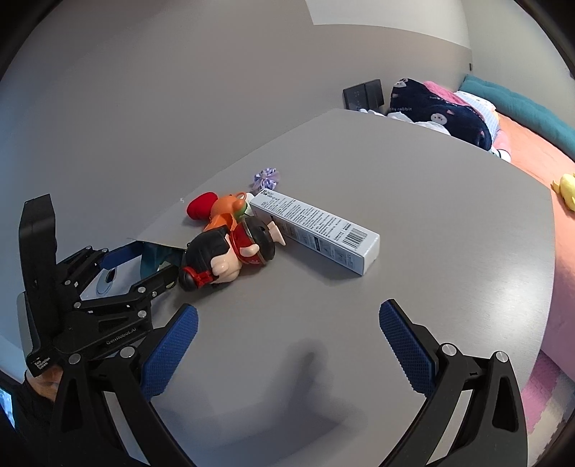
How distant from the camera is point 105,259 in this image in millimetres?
171

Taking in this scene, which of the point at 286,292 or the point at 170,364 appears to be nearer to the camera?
the point at 170,364

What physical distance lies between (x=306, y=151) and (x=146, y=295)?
30.1 cm

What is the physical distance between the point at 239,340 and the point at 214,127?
1.059 feet

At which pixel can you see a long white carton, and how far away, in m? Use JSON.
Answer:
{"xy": [316, 226], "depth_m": 0.187}

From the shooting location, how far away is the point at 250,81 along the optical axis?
0.308m

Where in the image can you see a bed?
[531,151]

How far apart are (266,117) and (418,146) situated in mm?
272

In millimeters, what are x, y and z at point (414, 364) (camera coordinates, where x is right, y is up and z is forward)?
(51, -49, 67)

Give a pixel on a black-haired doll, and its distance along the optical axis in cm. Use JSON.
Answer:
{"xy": [229, 253], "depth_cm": 17.7}

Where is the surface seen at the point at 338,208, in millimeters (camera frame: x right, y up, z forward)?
(55, 37, 234)

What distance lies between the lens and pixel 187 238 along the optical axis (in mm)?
274

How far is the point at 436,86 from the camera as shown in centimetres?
41.3

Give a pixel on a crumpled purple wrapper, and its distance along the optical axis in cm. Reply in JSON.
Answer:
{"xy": [266, 179], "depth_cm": 28.2}

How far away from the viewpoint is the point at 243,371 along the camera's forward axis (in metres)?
0.150

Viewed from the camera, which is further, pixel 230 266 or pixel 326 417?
pixel 230 266

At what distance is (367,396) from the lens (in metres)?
0.116

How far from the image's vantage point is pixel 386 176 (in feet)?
0.810

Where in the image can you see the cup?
[158, 256]

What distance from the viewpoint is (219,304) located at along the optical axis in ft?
0.643

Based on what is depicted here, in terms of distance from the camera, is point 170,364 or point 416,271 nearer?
point 170,364

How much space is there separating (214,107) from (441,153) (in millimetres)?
364
